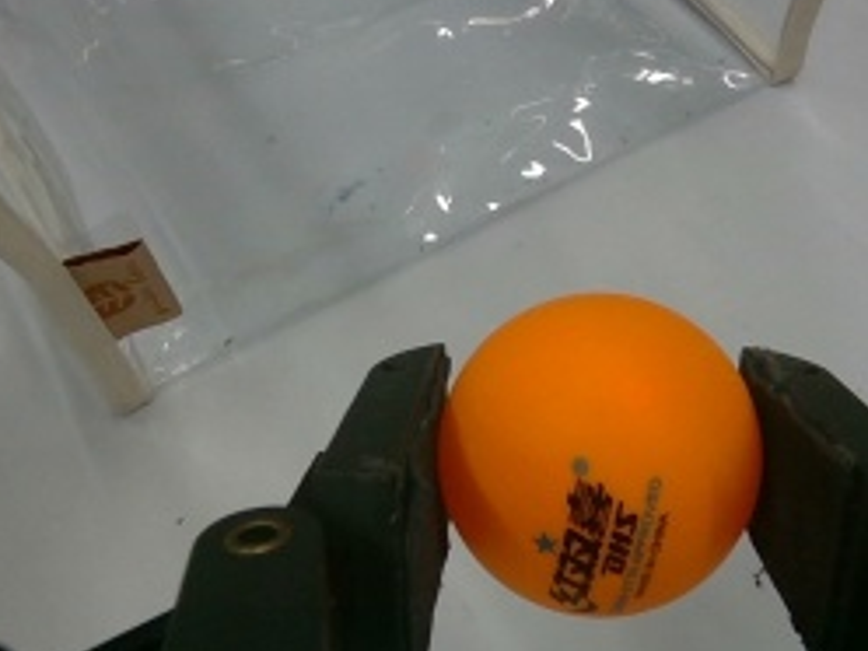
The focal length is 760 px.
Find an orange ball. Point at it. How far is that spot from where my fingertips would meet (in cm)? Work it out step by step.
Where the fingertips would meet: at (590, 407), depth ~ 11.2 cm
Orange ball: at (600, 456), depth ~ 6.6 cm
Forward = object depth - fingertip depth = 6.6 - 11.2 = -4.6 cm
Right of the fingertips ~ -0.3 cm
Down from the fingertips ~ 0.2 cm
Distance = sqrt(forward**2 + right**2 + down**2) = sqrt((-4.6)**2 + (-0.3)**2 + 0.2**2) = 4.6 cm
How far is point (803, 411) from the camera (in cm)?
7.9
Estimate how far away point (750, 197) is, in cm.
25.0
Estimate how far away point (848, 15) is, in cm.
29.2
